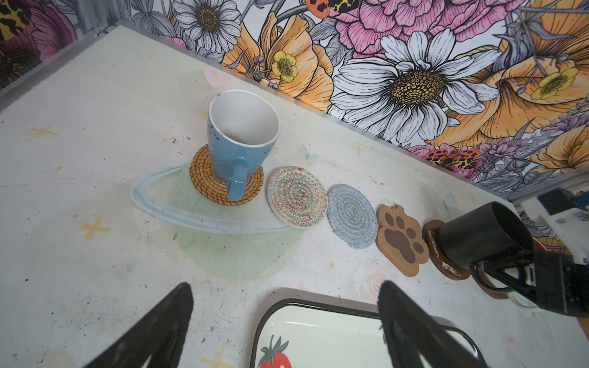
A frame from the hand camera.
**Question:** what in-plane offset gets the end effector aligned with the light blue cup at (x=244, y=121) in the wrist cam view
Report lengths in centimetres. Digits only. Use signs: + is left and down.
**Answer:** +5.4, -2.5

**Question:** Compute the distance between the fingertips and the brown disc at (x=209, y=185). Report lengths in centimetres. Digits only.
**Answer:** 22.5

